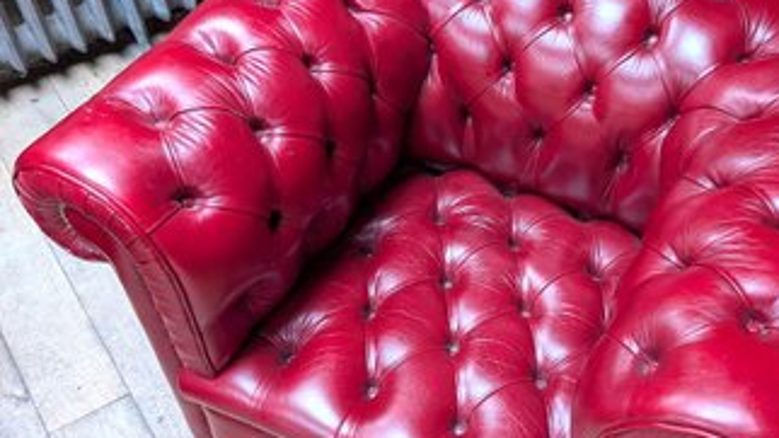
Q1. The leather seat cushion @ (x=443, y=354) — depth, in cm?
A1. 166

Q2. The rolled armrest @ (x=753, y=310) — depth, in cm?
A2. 137

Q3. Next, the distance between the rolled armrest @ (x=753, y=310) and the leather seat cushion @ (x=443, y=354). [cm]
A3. 45

